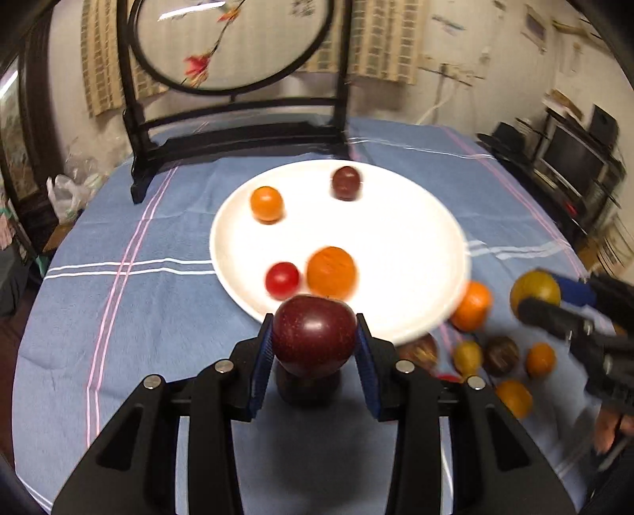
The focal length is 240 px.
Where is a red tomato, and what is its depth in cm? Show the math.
Location: (282, 276)
Edges: (265, 281), (299, 281)
Apparent span = 299 - 265 = 34 px
Real span: about 2.7 cm
Depth = focal length * real span / apparent span = 240 * 2.7 / 34 = 19.1 cm
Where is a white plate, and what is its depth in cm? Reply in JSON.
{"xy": [406, 245], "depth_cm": 25.2}
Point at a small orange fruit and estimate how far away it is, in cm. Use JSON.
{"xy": [474, 308], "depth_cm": 16.9}
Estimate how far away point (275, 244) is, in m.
0.247
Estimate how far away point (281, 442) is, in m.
0.131
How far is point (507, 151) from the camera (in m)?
0.803
